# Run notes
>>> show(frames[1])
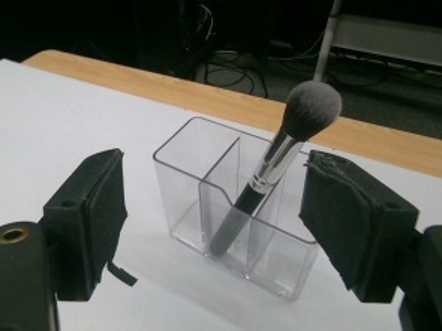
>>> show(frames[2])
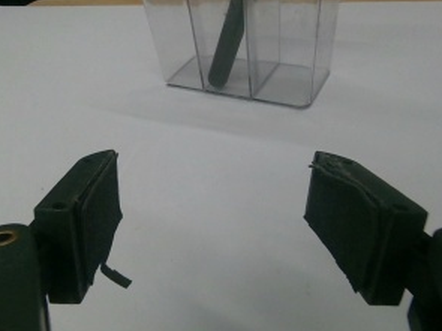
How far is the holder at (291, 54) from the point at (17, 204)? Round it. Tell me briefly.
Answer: That's roughly 0.2 meters.
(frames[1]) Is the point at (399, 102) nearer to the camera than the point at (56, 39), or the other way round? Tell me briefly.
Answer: The point at (56, 39) is nearer.
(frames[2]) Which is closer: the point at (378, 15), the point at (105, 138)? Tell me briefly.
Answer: It's the point at (105, 138).
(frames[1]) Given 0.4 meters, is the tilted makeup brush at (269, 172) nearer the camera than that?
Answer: Yes.
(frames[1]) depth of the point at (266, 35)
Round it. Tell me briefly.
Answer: Roughly 1.7 meters.
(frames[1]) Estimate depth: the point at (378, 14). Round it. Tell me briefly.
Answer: The depth is 1.5 meters.
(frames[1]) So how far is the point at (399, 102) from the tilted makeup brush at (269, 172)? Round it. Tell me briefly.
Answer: 1.7 meters or so.
